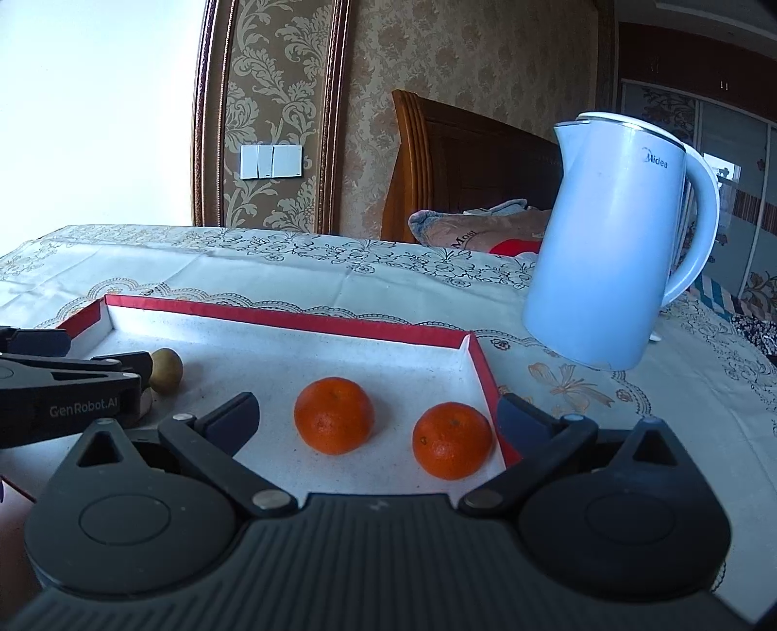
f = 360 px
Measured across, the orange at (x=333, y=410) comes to 41 mm.
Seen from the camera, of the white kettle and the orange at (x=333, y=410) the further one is the white kettle.
